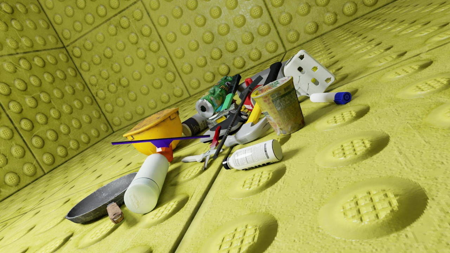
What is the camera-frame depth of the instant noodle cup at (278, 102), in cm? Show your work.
Edge pixels: (270, 82), (291, 133)
Real span across the line of sight ~ 12.1 cm
Apparent span = sqrt((291 - 270)**2 + (133 - 82)**2) = 55 px
Focal length ~ 320 px
Depth = focal length * real span / apparent span = 320 * 12.1 / 55 = 70.4 cm
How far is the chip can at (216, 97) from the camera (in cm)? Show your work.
Edge pixels: (197, 111), (232, 77)
Real span across the line of sight ~ 18.0 cm
Apparent span = sqrt((232 - 197)**2 + (111 - 77)**2) = 49 px
Depth = focal length * real span / apparent span = 320 * 18.0 / 49 = 117.6 cm
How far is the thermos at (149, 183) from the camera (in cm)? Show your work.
Edge pixels: (164, 156), (132, 212)
Real span across the line of sight ~ 14.9 cm
Apparent span = sqrt((164 - 132)**2 + (212 - 156)**2) = 64 px
Depth = focal length * real span / apparent span = 320 * 14.9 / 64 = 74.5 cm
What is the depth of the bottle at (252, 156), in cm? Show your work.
Edge pixels: (222, 164), (281, 148)
Real span across the line of sight ~ 11.4 cm
Apparent span = sqrt((281 - 222)**2 + (164 - 148)**2) = 61 px
Depth = focal length * real span / apparent span = 320 * 11.4 / 61 = 59.8 cm
